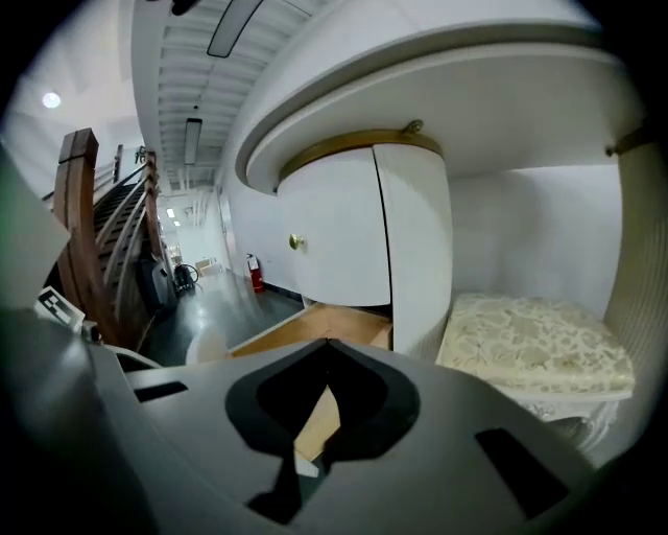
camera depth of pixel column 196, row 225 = 339.9 cm
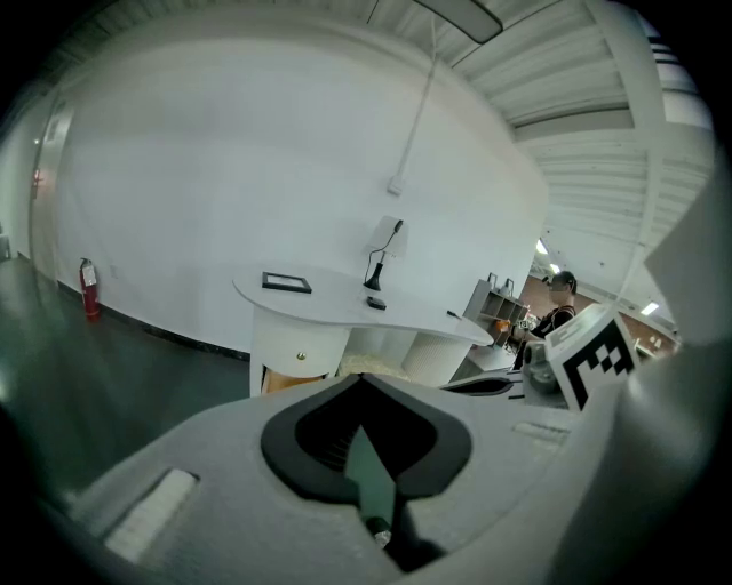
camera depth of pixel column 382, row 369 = 82.8 cm
